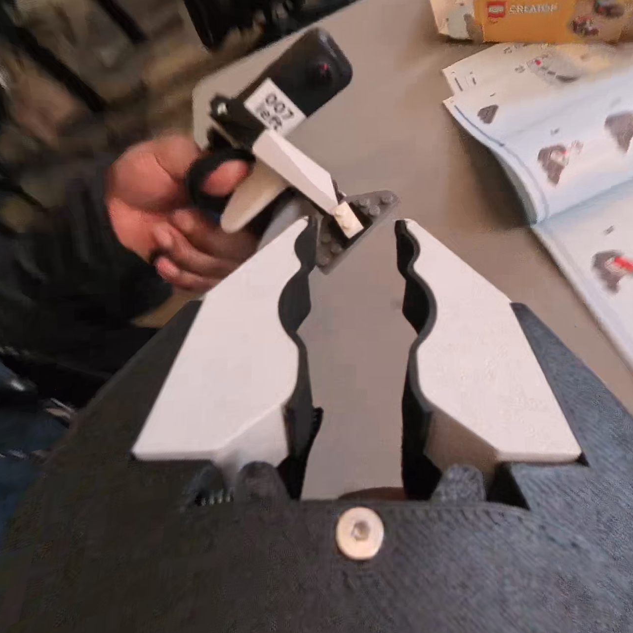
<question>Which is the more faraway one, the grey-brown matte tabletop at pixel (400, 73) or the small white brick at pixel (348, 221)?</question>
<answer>the grey-brown matte tabletop</answer>
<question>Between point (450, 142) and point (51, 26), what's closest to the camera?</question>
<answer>point (450, 142)</answer>
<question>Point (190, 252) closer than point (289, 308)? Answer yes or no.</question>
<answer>no</answer>
